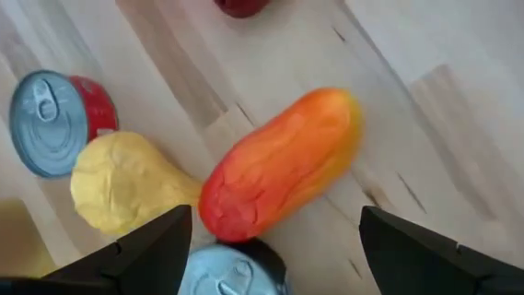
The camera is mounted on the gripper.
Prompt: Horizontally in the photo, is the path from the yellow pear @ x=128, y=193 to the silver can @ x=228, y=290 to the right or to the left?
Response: Right.

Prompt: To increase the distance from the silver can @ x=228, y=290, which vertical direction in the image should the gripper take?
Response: Up.

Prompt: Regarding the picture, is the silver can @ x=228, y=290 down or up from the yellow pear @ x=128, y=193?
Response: Down.

